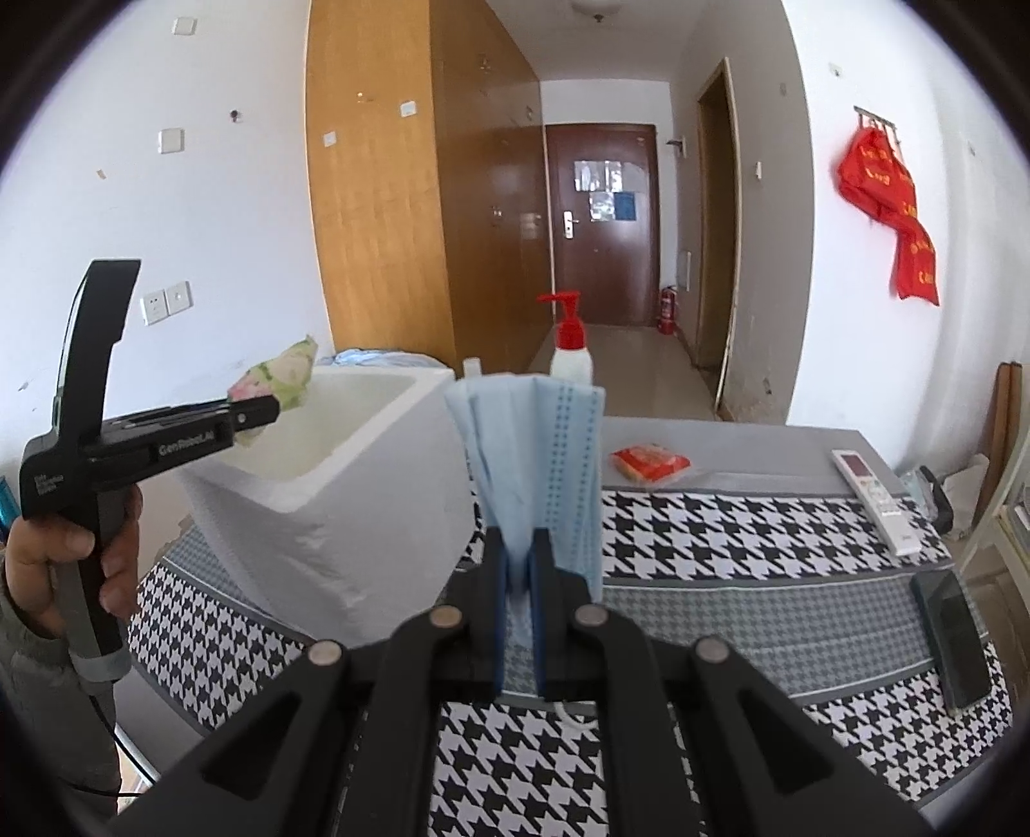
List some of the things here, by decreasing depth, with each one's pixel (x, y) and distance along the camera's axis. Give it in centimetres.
1. red fire extinguisher: [666, 322]; 336.5 cm
2. brown door: [603, 178]; 300.1 cm
3. brown door: [718, 158]; 182.6 cm
4. wooden wardrobe: [424, 132]; 105.8 cm
5. red snack packet: [651, 465]; 40.3 cm
6. white pump bottle: [571, 361]; 35.3 cm
7. white foam box: [346, 519]; 18.9 cm

